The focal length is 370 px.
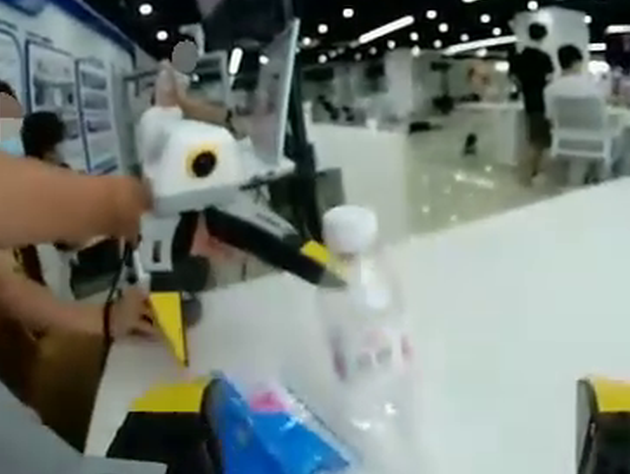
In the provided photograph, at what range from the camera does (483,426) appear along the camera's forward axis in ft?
0.78

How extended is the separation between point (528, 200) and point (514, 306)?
3.03 meters

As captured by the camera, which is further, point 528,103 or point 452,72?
point 452,72

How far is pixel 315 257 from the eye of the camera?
287 millimetres

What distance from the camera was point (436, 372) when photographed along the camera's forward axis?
0.31 metres

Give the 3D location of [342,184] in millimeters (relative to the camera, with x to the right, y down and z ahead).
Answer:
(148, -283, 1985)

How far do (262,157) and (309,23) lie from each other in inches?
180.84

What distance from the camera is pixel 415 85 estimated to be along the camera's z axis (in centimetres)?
458.2

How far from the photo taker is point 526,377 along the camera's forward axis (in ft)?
0.88

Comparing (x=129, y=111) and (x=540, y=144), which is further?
(x=129, y=111)

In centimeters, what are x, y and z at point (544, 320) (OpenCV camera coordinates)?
(24.0, 9.3, 33.1)

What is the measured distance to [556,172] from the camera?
8.810ft

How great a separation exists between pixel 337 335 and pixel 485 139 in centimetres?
473.0

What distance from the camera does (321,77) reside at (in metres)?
4.62

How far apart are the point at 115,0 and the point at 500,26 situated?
5109 millimetres

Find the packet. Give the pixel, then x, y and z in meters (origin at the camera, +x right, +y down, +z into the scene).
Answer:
(268, 443), at (-0.040, 0.145, 0.231)

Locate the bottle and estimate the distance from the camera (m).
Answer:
[363,332], 0.221 m

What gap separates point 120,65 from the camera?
3880 millimetres

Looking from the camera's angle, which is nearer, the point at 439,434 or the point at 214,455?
the point at 214,455
